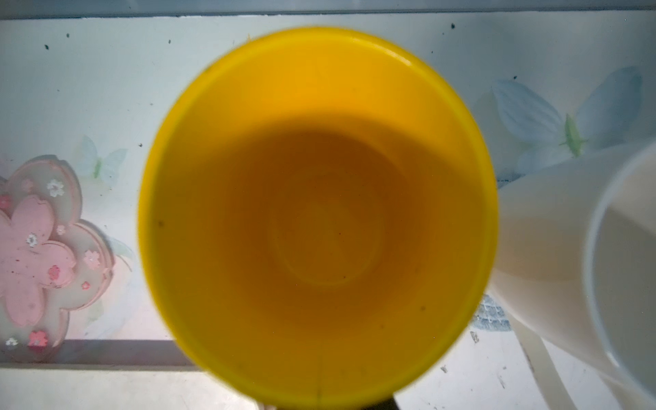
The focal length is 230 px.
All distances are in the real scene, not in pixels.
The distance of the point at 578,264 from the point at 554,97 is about 16.9 cm.
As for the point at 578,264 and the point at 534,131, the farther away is the point at 534,131.
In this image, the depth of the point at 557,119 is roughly 17.3 cm.
